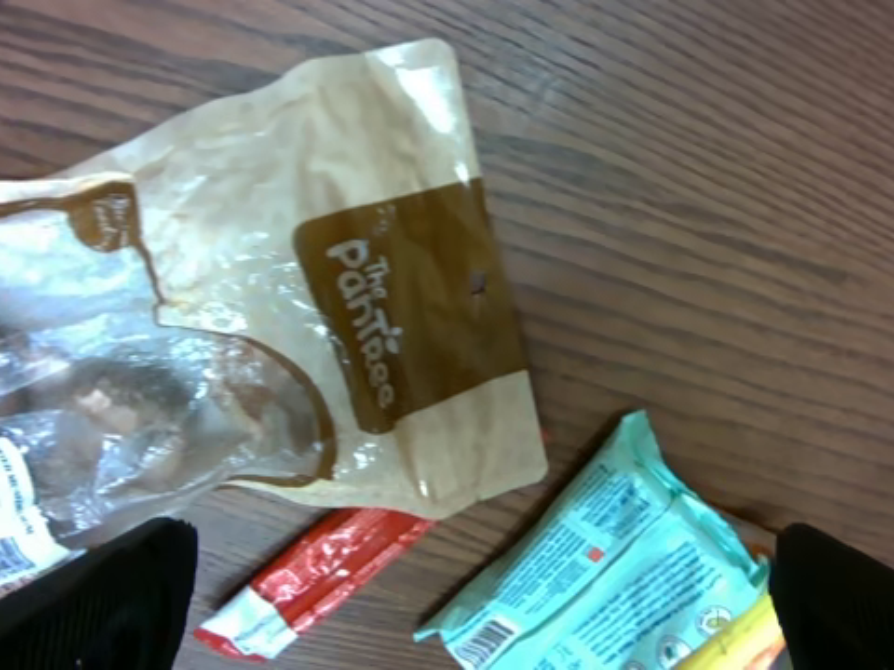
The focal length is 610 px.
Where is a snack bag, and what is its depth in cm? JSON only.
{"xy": [315, 233], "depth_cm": 17.5}
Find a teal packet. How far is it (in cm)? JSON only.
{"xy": [630, 576], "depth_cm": 21.7}
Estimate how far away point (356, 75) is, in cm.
18.0
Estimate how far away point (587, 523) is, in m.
0.219
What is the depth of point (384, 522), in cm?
22.6
